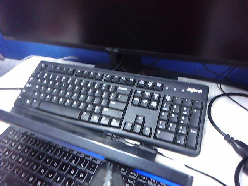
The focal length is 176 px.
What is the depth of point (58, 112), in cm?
40.4
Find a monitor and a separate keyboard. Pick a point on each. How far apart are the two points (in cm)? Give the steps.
Monitor: at (127, 23), depth ≈ 30.2 cm
Separate keyboard: at (116, 104), depth ≈ 38.4 cm
Difference across the image ≈ 14.8 cm
Depth difference = 38.4 - 30.2 = 8.2 cm
Total distance = sqrt(difference across the image^2 + depth difference^2) = sqrt(14.8^2 + 8.2^2) = 16.9 cm
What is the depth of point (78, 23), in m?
0.342
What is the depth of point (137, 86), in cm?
39.6
